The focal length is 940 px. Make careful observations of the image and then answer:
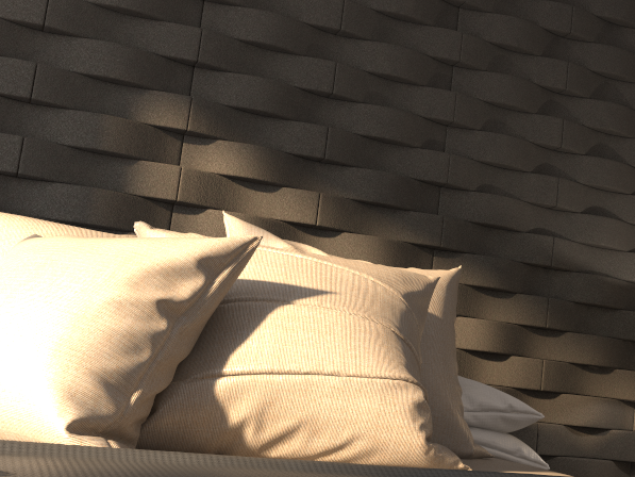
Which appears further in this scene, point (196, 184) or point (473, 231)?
point (473, 231)

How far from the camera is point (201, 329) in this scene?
160cm

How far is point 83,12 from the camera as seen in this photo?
2.61 metres

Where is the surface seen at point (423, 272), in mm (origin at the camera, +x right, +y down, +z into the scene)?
(258, 81, 2255)

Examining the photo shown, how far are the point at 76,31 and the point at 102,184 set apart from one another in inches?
16.3

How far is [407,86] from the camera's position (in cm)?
290

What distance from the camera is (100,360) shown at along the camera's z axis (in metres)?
1.42

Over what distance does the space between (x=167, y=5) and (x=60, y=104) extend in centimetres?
41

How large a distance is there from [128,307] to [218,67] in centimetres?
135

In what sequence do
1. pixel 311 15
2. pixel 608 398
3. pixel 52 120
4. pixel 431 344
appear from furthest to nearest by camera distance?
pixel 608 398 > pixel 311 15 > pixel 52 120 > pixel 431 344

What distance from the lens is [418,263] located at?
9.37 ft

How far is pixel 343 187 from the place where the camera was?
9.18 ft

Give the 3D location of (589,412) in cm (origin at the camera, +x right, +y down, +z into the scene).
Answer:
(88, 56, 294)

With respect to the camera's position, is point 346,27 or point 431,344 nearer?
point 431,344

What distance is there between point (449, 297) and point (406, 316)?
440 millimetres

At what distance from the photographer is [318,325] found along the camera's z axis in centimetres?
166

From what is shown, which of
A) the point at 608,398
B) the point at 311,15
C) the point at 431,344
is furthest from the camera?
the point at 608,398

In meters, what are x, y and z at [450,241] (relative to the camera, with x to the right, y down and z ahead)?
(0.41, 0.01, 2.86)

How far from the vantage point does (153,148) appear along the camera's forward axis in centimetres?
264

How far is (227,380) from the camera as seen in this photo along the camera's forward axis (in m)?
1.56

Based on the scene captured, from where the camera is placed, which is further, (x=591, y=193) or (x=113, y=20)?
(x=591, y=193)

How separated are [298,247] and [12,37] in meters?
1.00

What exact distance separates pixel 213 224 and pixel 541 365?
1.12 m
